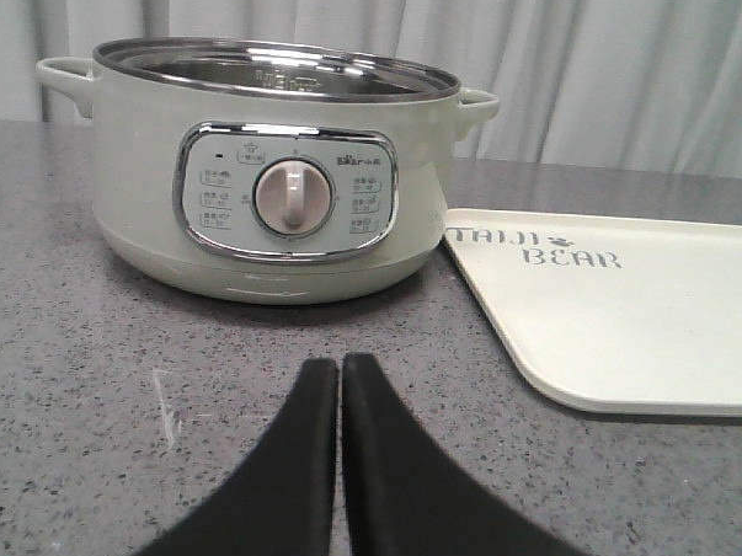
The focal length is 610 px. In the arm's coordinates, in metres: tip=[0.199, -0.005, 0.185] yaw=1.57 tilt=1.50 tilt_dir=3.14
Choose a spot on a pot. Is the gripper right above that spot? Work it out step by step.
Pot: at (277, 172)
Where the gripper would land: below the image
Offset right in the image ≈ -0.024 m
Offset up in the image ≈ 0.198 m
Image right, in the arm's axes = (cos(yaw), sin(yaw)) = (cos(1.57), sin(1.57)) = (0.001, 1.000)
Image up, in the arm's axes = (-sin(yaw), cos(yaw)) = (-1.000, 0.001)
Move = offset right × image right + offset up × image up = -0.024 × (0.001, 1.000) + 0.198 × (-1.000, 0.001) = (-0.198, -0.024) m
New position = tip + move = (0.199, -0.005) + (-0.198, -0.024) = (0.001, -0.029) m
Distance to move = √((-0.198)² + (-0.024)²) = 0.199 m
Lined up (within 0.02 m)? 0.199 ≥ 0.02, so no
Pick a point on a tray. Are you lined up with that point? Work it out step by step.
Tray: at (620, 308)
Where the gripper would land: below the image
Offset right in the image ≈ 0.207 m
Offset up in the image ≈ 0.253 m
Image right, in the arm's axes = (cos(yaw), sin(yaw)) = (cos(1.57), sin(1.57)) = (0.001, 1.000)
Image up, in the arm's axes = (-sin(yaw), cos(yaw)) = (-1.000, 0.001)
Move = offset right × image right + offset up × image up = 0.207 × (0.001, 1.000) + 0.253 × (-1.000, 0.001) = (-0.253, 0.207) m
New position = tip + move = (0.199, -0.005) + (-0.253, 0.207) = (-0.054, 0.202) m
Distance to move = √((-0.253)² + 0.207²) = 0.327 m
Lined up (within 0.02 m)? 0.327 ≥ 0.02, so no
